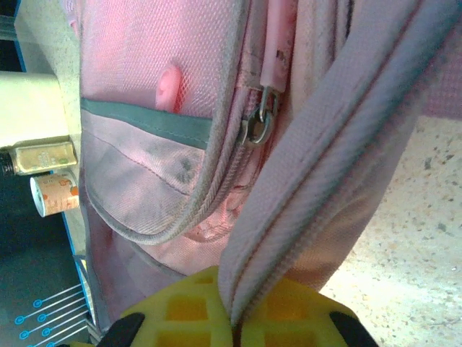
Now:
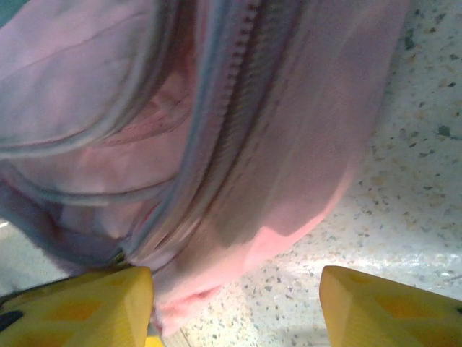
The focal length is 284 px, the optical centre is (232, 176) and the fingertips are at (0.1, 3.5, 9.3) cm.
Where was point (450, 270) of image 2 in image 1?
[433, 318]
